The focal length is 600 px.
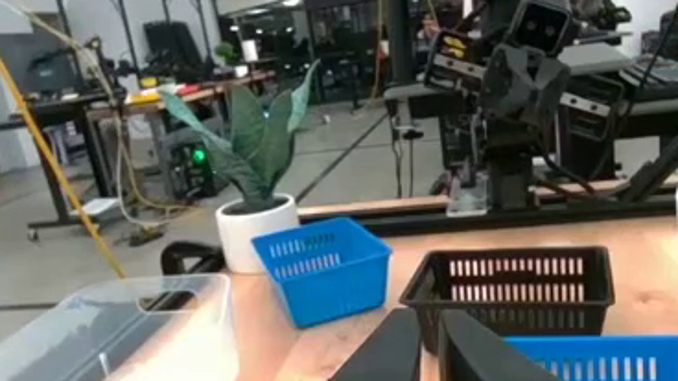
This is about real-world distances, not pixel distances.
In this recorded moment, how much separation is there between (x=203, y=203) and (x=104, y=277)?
5.184ft

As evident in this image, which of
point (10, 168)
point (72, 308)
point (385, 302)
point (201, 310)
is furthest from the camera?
point (10, 168)

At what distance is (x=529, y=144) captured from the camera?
721mm

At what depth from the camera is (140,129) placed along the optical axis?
5.35m

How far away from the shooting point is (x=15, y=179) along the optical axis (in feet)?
20.84

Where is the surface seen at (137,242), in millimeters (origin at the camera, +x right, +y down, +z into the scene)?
(-1310, 345, 3950)

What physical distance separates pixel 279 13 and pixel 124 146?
1684mm

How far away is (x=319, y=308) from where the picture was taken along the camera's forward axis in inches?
21.34

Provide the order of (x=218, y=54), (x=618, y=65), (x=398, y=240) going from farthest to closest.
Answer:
(x=218, y=54) > (x=618, y=65) > (x=398, y=240)

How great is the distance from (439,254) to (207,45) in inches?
204.83

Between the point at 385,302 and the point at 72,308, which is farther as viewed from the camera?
the point at 385,302

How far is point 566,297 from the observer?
498mm

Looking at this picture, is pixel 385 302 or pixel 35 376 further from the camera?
pixel 385 302

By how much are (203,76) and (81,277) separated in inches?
94.51

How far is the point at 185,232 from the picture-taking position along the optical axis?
4.02 metres

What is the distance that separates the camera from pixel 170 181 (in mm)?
5010

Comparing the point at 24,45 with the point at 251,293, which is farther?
the point at 24,45

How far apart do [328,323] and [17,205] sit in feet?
18.93

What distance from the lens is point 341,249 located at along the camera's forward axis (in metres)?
0.67

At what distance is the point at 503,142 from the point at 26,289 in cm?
330.5

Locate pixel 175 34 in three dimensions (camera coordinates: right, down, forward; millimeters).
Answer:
(-1326, -1270, 5071)

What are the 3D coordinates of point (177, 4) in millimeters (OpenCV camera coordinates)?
(-1377, -1589, 5346)

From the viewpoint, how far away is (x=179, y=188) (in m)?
5.07
